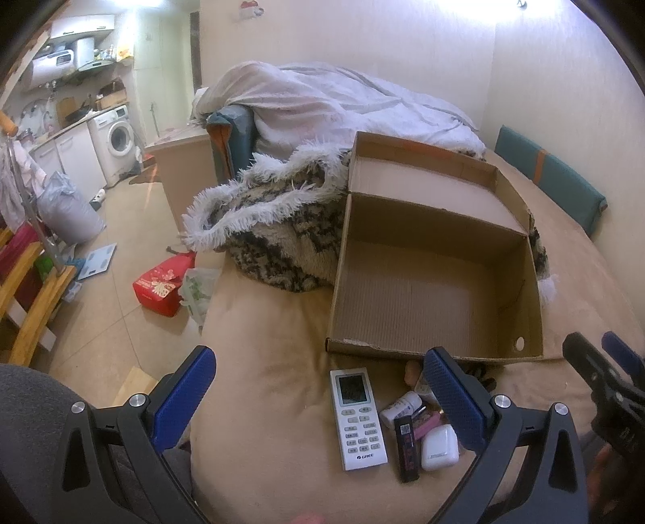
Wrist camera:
Query: Tell me how far into the scene the shaggy black-and-white throw at (278, 225) sits, measured from the camera.
Result: about 0.359 m
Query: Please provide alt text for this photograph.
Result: A robotic gripper's view of an open cardboard box and several small items on a beige-covered bed, with a kitchen area in the background.
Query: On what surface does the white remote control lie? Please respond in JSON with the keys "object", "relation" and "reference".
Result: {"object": "white remote control", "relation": "on", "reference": "beige bed cover"}
Query: What depth does the camera see the white earbud case at (439, 448) at?
Result: about 0.194 m
Query: What is the direct line distance between the white remote at (358, 415) and the red bag at (161, 282)?
Result: about 0.911 m
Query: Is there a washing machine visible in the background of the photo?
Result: Yes, a white front-loading washing machine is visible in the background.
Query: In this image, is the black lighter-like stick at (406, 448) over 0.08 m away from the camera?
Result: yes
